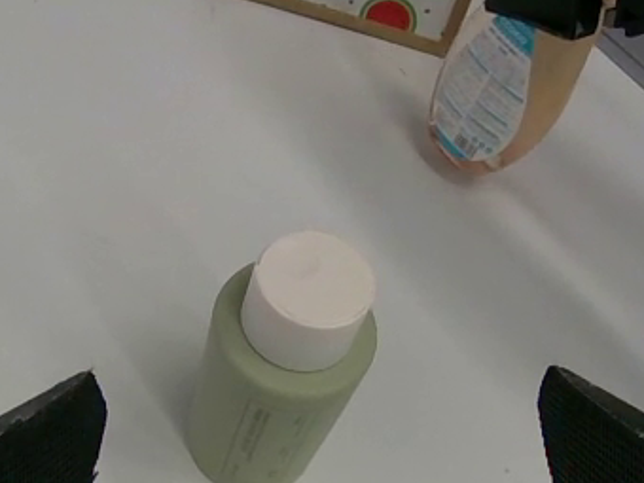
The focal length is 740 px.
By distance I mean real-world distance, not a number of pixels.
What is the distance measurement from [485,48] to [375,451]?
0.238 metres

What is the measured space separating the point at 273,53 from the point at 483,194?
0.184 metres

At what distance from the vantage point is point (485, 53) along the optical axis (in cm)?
43.7

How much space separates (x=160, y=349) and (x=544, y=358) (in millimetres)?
228

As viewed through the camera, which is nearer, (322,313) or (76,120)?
(322,313)

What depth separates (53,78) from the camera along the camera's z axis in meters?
0.490

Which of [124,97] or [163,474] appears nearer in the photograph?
[163,474]

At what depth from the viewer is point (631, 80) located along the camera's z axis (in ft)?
2.085

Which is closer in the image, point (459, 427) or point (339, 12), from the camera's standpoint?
point (459, 427)

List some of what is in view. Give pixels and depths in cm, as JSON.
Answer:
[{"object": "cream cap", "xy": [309, 294], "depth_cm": 25.4}]

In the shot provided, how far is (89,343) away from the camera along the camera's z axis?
0.386 m

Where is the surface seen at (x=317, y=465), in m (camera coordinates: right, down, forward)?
(-0.002, 0.115, 0.374)

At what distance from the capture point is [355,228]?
47.2cm

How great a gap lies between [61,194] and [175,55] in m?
0.145

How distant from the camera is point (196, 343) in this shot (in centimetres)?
40.0

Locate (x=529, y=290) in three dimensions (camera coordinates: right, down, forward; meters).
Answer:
(0.133, 0.032, 0.474)

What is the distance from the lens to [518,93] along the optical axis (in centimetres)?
43.5

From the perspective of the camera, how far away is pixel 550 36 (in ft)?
1.336
